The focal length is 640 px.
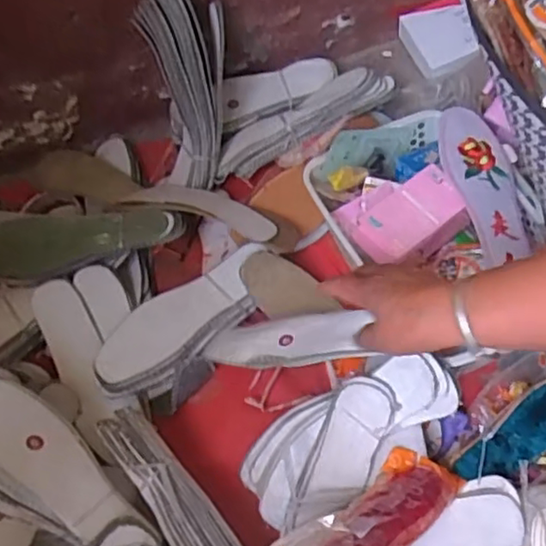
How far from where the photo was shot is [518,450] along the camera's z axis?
0.60m

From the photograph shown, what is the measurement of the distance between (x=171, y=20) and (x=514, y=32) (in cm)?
41.7

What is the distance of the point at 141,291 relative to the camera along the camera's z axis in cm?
78.1

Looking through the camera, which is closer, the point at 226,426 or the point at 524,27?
the point at 524,27

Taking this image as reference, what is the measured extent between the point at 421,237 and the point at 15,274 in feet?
1.53

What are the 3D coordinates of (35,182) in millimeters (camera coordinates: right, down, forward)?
(-309, -116, 886)

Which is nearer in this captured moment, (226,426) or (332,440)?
(332,440)

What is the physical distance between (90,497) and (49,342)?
7.93 inches

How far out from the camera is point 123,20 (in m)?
0.81

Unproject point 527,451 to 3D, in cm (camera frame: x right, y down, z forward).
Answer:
(25.5, 17.9, 60.5)

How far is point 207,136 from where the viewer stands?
0.81 meters

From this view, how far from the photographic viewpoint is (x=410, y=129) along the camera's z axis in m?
0.75

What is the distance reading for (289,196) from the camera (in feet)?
2.60

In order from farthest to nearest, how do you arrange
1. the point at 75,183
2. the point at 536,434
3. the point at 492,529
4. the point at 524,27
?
the point at 75,183 → the point at 536,434 → the point at 492,529 → the point at 524,27

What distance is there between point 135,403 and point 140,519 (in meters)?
0.14

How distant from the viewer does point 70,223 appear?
769 millimetres

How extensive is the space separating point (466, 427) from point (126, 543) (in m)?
0.35

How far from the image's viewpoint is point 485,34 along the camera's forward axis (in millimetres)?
529

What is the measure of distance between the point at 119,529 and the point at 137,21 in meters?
0.56

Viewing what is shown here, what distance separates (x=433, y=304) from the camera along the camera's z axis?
17.36 inches

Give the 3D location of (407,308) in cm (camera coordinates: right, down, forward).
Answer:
(9.6, 2.6, 44.8)

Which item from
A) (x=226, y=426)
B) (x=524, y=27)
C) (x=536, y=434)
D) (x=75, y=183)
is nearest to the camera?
(x=524, y=27)

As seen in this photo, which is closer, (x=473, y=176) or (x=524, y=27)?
(x=524, y=27)
